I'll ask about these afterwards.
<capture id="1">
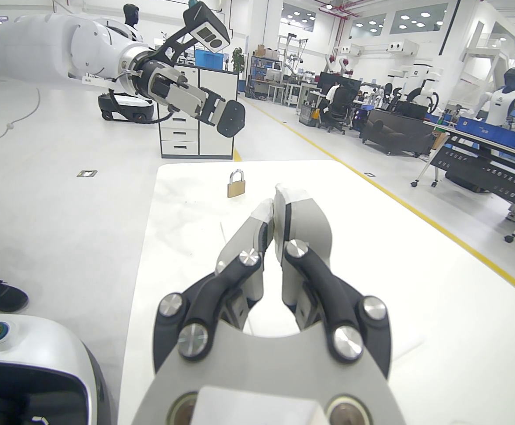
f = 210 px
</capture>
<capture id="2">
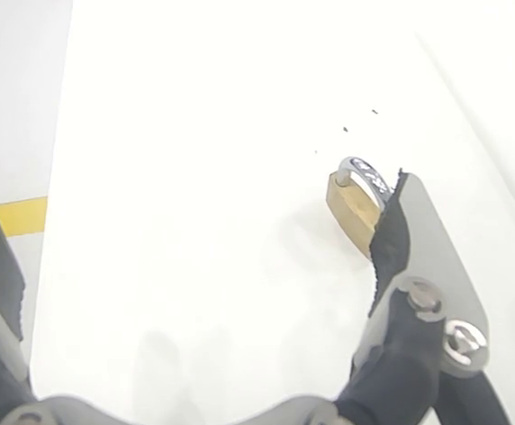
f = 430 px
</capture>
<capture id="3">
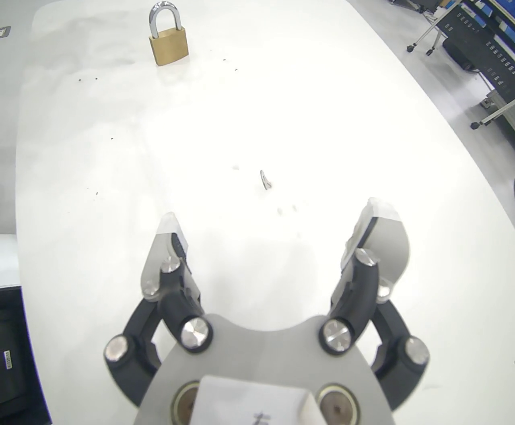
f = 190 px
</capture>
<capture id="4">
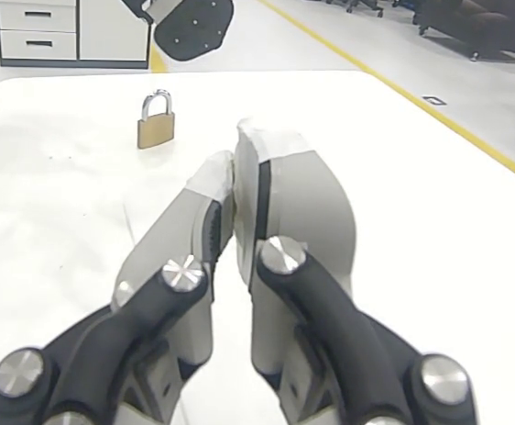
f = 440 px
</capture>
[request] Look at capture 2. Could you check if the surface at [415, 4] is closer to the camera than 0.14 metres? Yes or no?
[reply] No
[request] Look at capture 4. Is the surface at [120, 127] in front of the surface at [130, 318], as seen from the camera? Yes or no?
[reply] No
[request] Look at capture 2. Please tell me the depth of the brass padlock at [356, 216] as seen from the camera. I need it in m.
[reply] 0.23 metres
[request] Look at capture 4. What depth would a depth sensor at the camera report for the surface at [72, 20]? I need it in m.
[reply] 1.97 metres
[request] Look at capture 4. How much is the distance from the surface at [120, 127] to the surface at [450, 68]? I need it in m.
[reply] 3.37 metres
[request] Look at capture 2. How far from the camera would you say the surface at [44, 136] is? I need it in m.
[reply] 1.14 metres
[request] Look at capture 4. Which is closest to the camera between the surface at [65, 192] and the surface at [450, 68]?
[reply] The surface at [65, 192]
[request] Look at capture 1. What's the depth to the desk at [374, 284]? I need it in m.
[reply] 0.32 metres
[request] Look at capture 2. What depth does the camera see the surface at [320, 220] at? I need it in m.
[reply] 0.26 metres
